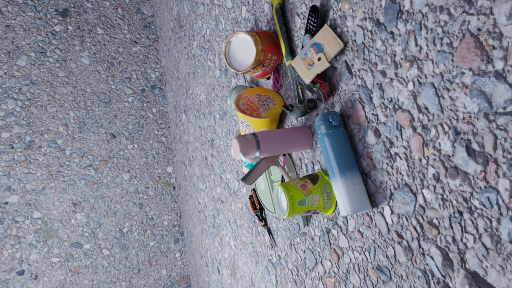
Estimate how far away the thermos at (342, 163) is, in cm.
76.6
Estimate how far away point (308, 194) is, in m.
0.827
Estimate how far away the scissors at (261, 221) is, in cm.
130.4
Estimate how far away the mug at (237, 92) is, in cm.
120.4
